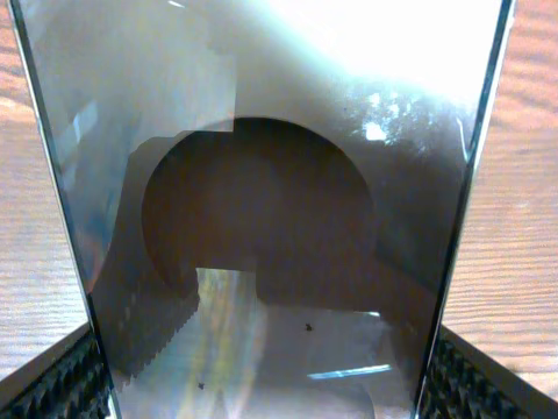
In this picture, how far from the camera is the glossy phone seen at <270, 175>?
7.5 centimetres
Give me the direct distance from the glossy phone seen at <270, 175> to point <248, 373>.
5.3 centimetres
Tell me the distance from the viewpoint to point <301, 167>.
7.4 centimetres
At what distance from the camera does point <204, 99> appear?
6.8 centimetres
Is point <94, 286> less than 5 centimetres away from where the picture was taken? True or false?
False
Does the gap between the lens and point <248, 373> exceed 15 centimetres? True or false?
False
